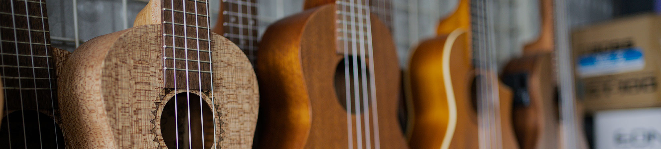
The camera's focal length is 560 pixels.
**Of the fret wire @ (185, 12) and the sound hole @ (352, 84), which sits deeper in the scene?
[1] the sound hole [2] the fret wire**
1

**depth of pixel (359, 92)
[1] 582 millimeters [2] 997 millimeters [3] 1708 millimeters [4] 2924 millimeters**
1

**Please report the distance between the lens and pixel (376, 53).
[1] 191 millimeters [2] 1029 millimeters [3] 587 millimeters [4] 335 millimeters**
3

